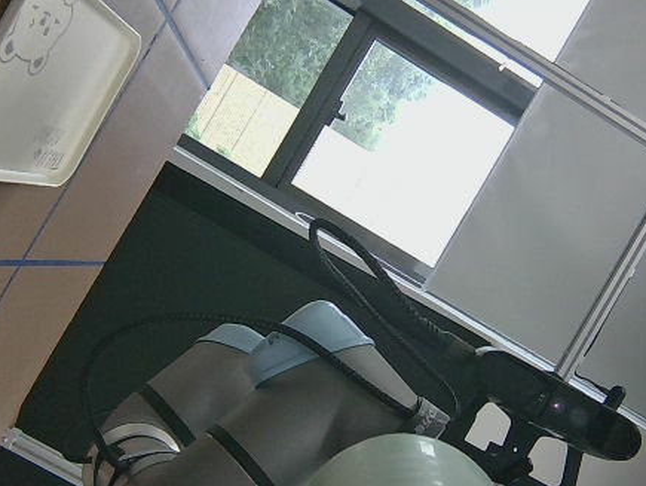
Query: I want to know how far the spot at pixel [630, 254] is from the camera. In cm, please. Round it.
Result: About 135 cm.
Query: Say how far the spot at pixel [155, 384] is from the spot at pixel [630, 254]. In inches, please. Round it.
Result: Roughly 42 in.
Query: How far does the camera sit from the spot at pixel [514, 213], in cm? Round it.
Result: About 263 cm.
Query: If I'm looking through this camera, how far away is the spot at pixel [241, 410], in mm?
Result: 448 mm or so.
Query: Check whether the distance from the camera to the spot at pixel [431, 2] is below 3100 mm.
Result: yes
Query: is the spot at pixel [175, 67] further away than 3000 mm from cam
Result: no
